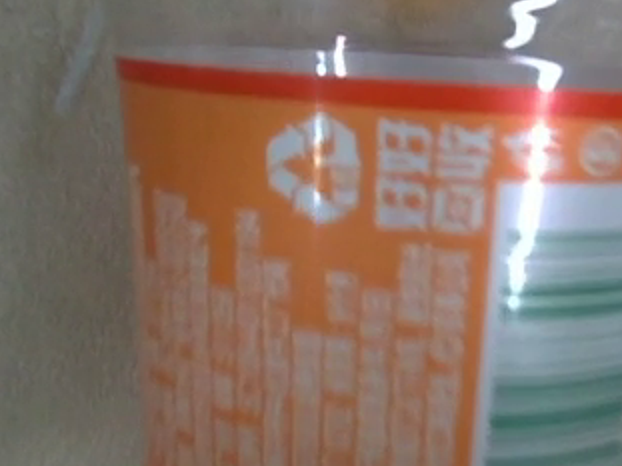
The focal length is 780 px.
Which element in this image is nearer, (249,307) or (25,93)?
(249,307)

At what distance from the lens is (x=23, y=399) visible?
0.118 m

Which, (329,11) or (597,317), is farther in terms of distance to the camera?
(329,11)

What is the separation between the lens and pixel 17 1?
0.344ft

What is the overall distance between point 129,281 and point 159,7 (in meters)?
0.037

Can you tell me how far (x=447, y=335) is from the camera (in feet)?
0.169

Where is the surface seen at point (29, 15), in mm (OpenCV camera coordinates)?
(-35, -27, 105)

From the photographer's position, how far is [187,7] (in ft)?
0.342

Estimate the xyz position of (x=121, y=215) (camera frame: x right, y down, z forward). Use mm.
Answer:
(-26, -2, 111)

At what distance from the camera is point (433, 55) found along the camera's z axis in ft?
0.344

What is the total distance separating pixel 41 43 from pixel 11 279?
3.2 centimetres

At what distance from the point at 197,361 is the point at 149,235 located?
1.1 centimetres

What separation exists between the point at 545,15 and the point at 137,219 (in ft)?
0.213

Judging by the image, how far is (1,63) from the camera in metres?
0.107

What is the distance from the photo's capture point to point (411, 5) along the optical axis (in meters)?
0.104

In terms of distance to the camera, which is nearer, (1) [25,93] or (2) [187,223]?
(2) [187,223]

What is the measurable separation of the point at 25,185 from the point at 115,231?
1.3 centimetres

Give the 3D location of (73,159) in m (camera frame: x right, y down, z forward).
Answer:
(-0.031, -0.010, 0.109)

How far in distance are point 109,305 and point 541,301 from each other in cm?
7.8

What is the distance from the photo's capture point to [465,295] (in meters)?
0.051

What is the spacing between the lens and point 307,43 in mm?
105
